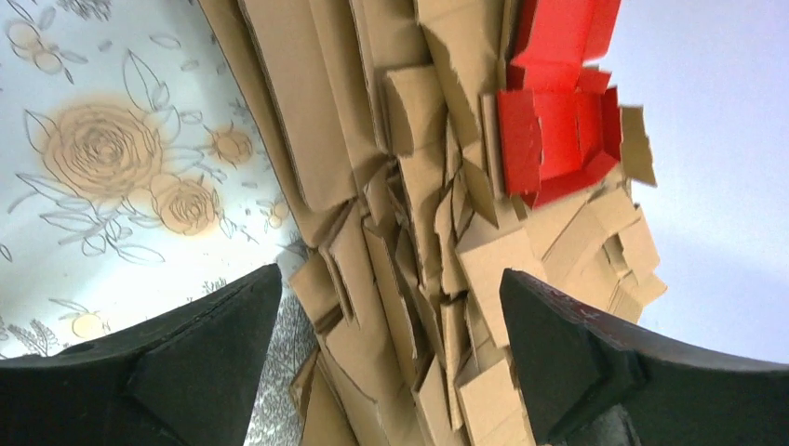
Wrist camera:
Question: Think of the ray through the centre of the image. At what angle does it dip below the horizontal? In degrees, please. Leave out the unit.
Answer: 45

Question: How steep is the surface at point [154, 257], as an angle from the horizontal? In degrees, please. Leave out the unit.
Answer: 0

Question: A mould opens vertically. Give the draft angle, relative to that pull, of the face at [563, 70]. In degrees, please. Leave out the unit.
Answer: 70

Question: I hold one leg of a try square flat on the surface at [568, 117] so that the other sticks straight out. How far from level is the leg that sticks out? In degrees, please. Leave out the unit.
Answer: 76

